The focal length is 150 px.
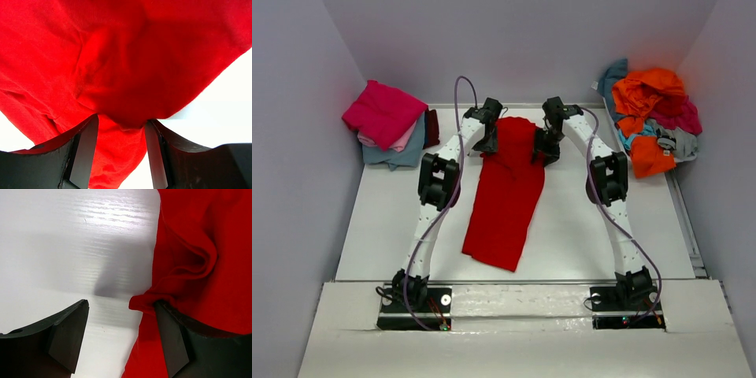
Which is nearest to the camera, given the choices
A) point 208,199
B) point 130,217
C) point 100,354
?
point 208,199

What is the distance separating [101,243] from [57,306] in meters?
0.09

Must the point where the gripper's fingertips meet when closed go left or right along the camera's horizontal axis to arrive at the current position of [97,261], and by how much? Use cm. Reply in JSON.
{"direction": "left", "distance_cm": 2.1}

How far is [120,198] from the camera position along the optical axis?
114mm

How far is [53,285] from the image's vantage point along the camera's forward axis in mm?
163

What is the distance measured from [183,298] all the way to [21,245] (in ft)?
0.53

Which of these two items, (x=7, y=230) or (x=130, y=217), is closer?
(x=130, y=217)

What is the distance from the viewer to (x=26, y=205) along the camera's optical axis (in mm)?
129

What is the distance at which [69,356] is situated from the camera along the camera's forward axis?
4.14 inches

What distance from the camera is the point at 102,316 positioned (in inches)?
6.65

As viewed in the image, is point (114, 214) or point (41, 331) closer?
point (41, 331)

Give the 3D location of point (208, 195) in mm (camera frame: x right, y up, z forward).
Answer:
(50, 56, 94)

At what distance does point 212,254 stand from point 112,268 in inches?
3.15

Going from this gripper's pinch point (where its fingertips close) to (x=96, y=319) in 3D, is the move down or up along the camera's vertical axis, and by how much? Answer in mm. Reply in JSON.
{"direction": "down", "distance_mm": 22}

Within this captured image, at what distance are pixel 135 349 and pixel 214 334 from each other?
0.425ft

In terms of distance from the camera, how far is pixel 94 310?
16.7 centimetres

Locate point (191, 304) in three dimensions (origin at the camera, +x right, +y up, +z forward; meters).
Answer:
(0.054, -0.016, 0.129)

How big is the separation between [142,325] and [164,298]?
41 mm

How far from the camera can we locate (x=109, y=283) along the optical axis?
0.15 m

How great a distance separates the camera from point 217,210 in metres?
0.10

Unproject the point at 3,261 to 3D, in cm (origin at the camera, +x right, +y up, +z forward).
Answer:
(-13.0, 2.6, 16.0)

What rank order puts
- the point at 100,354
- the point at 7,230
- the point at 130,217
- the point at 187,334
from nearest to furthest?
the point at 187,334 < the point at 130,217 < the point at 7,230 < the point at 100,354

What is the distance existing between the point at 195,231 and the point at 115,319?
0.11 metres

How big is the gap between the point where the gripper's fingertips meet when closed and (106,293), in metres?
0.02

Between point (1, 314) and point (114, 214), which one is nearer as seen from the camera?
point (114, 214)

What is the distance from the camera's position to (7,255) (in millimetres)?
157

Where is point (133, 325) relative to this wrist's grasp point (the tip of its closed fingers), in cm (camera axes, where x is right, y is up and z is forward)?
(1.3, -2.7, 1.7)
